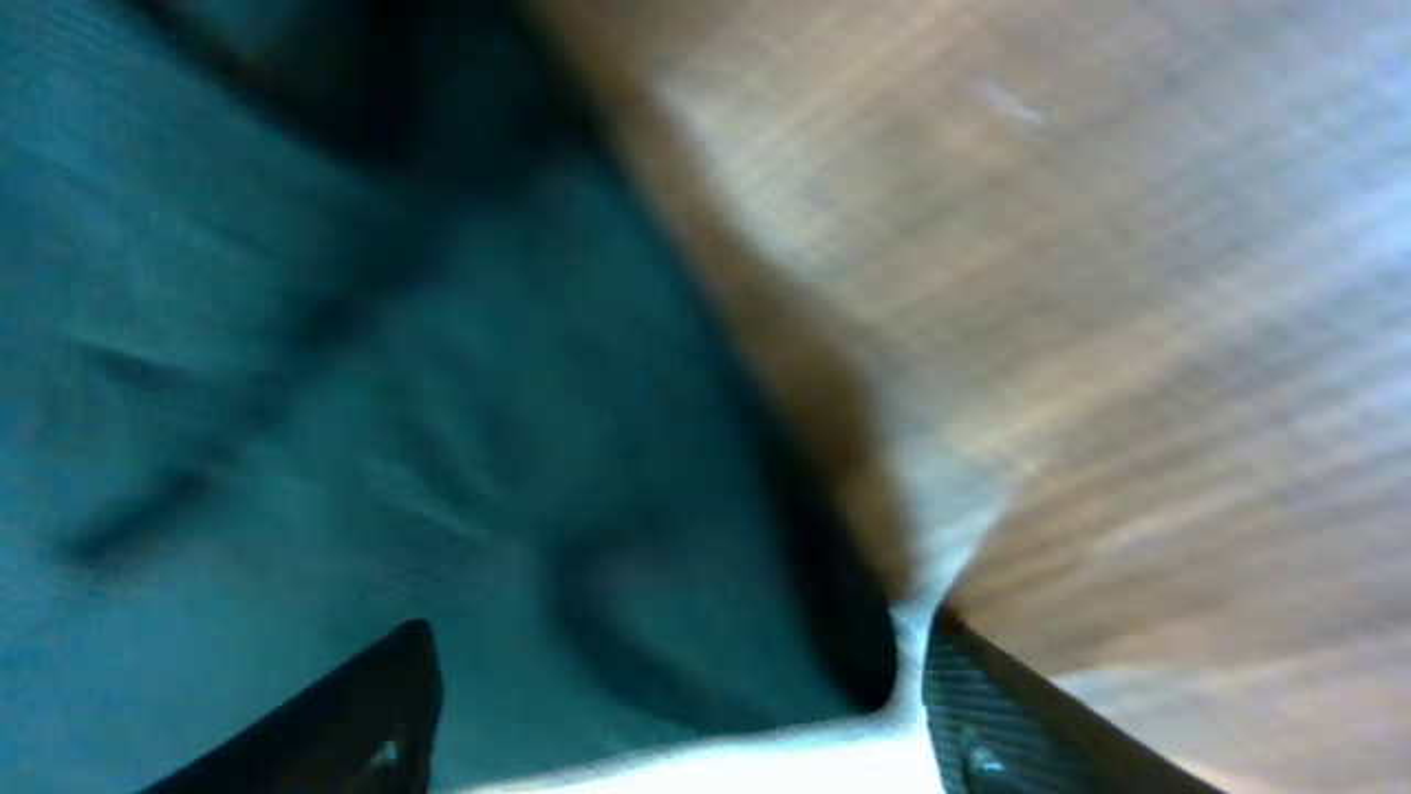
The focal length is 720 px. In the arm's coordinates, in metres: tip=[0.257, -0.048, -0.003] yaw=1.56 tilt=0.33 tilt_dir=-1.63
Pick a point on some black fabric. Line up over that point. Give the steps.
Black fabric: at (384, 406)
Where the gripper would land: (719, 611)
Offset right in the image ~ -0.050 m
Offset up in the image ~ 0.026 m
Image right, in the arm's axes = (cos(yaw), sin(yaw)) = (cos(1.56), sin(1.56)) = (0.011, 1.000)
Image up, in the arm's axes = (-sin(yaw), cos(yaw)) = (-1.000, 0.011)
Move = offset right * image right + offset up * image up = -0.050 * (0.011, 1.000) + 0.026 * (-1.000, 0.011) = (-0.027, -0.050) m
Goal = tip + move = (0.257, -0.048) + (-0.027, -0.050) = (0.230, -0.098) m
Length of the move = sqrt((-0.027)**2 + (-0.050)**2) = 0.057 m
Lined up to begin with (within 0.02 m)? 0.057 >= 0.02, so no
